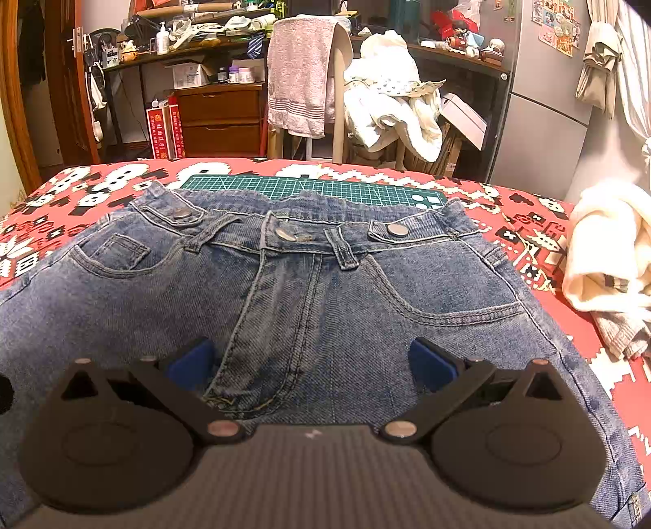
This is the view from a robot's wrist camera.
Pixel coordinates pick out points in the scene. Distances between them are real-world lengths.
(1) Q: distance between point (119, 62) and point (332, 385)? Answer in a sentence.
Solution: The straight-line distance between point (119, 62) and point (332, 385) is 2.03 meters.
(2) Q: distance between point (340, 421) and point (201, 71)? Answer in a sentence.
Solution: The straight-line distance between point (340, 421) and point (201, 71) is 1.67 meters.
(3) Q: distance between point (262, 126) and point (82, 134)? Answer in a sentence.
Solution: The straight-line distance between point (262, 126) and point (82, 134) is 1.24 meters.
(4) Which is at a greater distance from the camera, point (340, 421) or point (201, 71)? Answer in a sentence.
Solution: Looking at point (340, 421) and point (201, 71), the one further back is point (201, 71).
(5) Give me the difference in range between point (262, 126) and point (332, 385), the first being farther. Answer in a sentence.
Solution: Relative to the camera, point (262, 126) is deeper than point (332, 385) by 1.23 meters.
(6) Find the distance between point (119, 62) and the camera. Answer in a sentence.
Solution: By my estimate, point (119, 62) is 1.20 meters from the camera.
